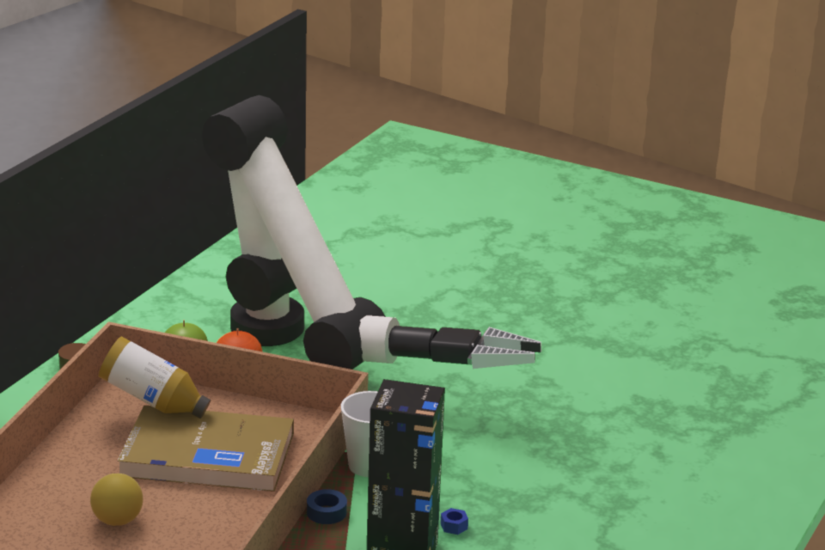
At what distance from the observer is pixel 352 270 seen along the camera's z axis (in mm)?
3073

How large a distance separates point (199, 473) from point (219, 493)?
3.9 centimetres

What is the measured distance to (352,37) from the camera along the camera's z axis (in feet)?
20.807

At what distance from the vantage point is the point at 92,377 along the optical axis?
270.5 cm

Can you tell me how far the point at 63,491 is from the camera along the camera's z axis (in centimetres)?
247.7

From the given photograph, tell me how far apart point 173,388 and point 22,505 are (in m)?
0.261

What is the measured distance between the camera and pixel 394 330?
8.721ft

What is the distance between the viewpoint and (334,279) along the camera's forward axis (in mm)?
2690

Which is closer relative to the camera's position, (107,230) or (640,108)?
(107,230)

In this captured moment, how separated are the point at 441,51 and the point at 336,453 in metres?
3.715

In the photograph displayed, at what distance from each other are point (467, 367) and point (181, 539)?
593mm

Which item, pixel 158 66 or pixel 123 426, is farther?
pixel 158 66

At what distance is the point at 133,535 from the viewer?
2395 mm

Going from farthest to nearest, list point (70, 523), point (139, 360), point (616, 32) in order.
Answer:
point (616, 32)
point (139, 360)
point (70, 523)

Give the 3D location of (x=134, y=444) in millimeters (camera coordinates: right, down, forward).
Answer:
(-373, 228, 2537)

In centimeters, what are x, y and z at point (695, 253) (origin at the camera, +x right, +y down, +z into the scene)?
(47.5, -3.5, 316.8)

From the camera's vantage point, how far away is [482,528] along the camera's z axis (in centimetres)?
244.0
